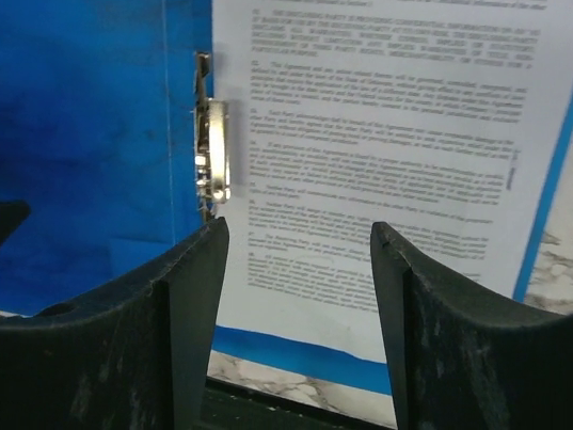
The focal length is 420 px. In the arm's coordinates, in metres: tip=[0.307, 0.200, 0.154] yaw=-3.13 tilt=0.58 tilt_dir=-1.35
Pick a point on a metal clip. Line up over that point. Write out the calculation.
Metal clip: at (211, 155)
Spot straight below the gripper: (333, 145)
Offset right in the image: about -0.076 m
Offset up in the image: about -0.003 m
Image right, in the arm's axes = (cos(yaw), sin(yaw)) = (cos(-3.13), sin(-3.13)) = (-1.000, -0.012)
Image up, in the arm's axes = (-sin(yaw), cos(yaw)) = (0.012, -1.000)
Move = offset right * image right + offset up * image up = -0.076 * (-1.000, -0.012) + (-0.003) * (0.012, -1.000) = (0.076, 0.004) m
New position = tip + move = (0.307, 0.200) + (0.076, 0.004) = (0.383, 0.204) m
Distance to move = sqrt(0.076^2 + 0.004^2) = 0.076 m
Lined up before moving (within 0.02 m)? 0.076 >= 0.02, so no
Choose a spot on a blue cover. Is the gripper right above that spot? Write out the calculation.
Blue cover: at (91, 9)
Spot straight below the gripper: (333, 145)
Offset right in the image: about -0.158 m
Offset up in the image: about 0.089 m
Image right, in the arm's axes = (cos(yaw), sin(yaw)) = (cos(-3.13), sin(-3.13)) = (-1.000, -0.012)
Image up, in the arm's axes = (-sin(yaw), cos(yaw)) = (0.012, -1.000)
Move = offset right * image right + offset up * image up = -0.158 * (-1.000, -0.012) + 0.089 * (0.012, -1.000) = (0.159, -0.087) m
New position = tip + move = (0.307, 0.200) + (0.159, -0.087) = (0.466, 0.113) m
Distance to move = sqrt(0.159^2 + (-0.087)^2) = 0.181 m
Lined up (within 0.02 m)? 0.181 >= 0.02, so no
